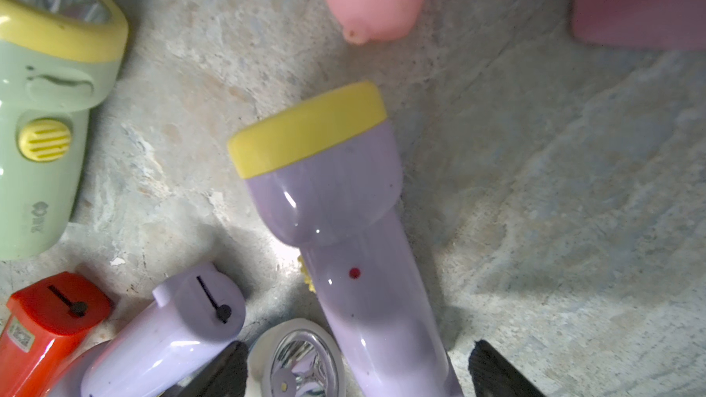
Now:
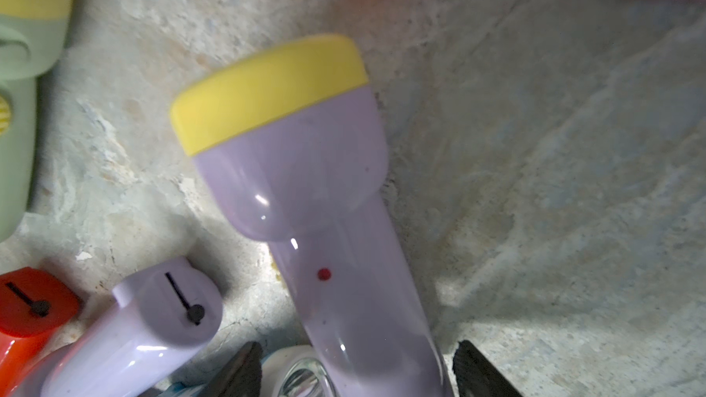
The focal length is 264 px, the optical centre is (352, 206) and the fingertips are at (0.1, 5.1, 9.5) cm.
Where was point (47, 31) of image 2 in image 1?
[107, 71]
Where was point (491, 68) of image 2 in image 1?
[483, 101]
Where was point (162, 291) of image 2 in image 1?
[195, 292]
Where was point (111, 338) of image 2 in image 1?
[151, 333]
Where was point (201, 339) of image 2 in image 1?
[228, 335]
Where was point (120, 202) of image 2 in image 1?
[155, 213]
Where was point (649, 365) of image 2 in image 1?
[631, 359]
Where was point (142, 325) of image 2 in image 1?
[180, 322]
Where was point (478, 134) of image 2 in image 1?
[473, 156]
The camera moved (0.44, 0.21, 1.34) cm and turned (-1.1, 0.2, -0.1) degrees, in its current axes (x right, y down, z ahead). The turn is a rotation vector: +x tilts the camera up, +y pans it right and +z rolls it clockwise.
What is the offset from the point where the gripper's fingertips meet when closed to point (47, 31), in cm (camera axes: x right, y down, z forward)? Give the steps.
Match in image 1: (107, 71)
Lens distortion: small
Corrected for the turn = (107, 71) rotated by (1.1, -0.2, 0.1) degrees = (103, 64)
Shift in x = 103 - 47 = 56 px
Pixels from centre = 103 - 352 = -249 px
Depth = (focal length * move right - pixels from centre * move ahead) / shift = (264 * 0.44 - (-249) * 1.34) / 56 = (116.16 - (-333.66)) / 56 = 449.82 / 56 = 8.0 cm
Right of the camera ≈ -9.3 cm
Down from the camera ≈ -5.0 cm
From the fingertips = (right, down, depth) - fingertips = (-9.3, -5.0, 8.0) - (0.1, 5.1, 9.5) = (-9.4, -10.1, -1.5) cm
Would closing now pinch that exact spot? no
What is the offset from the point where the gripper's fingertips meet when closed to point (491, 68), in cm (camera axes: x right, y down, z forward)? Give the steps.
Match in image 1: (483, 101)
Lens distortion: small, but non-square pixels can throw off triangulation
Depth by eye ≈ 7.9 cm
Right of the camera ≈ 4.1 cm
Down from the camera ≈ -3.8 cm
From the fingertips = (right, down, depth) - fingertips = (4.1, -3.8, 7.9) - (0.1, 5.1, 9.5) = (4.0, -8.9, -1.6) cm
Would closing now pinch that exact spot? no
